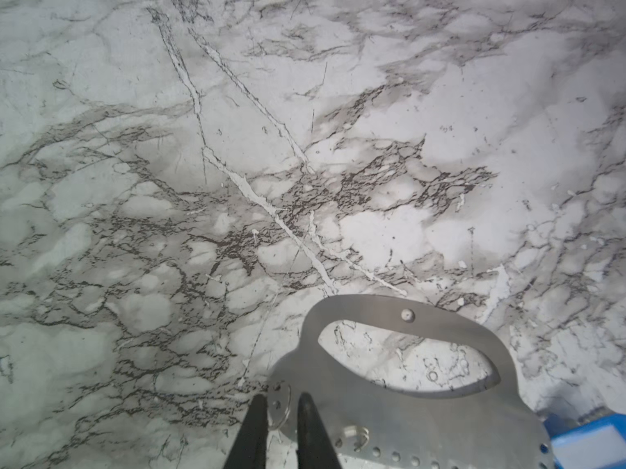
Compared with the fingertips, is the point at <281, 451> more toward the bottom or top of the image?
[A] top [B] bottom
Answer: B
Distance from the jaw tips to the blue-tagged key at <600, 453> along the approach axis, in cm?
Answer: 2.0 centimeters
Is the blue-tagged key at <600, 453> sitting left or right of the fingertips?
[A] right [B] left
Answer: A
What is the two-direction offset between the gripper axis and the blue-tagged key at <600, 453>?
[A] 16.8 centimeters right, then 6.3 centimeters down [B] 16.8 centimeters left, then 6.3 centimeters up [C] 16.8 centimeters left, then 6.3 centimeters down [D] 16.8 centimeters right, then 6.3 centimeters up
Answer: A
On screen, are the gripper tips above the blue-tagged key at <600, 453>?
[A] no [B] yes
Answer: B
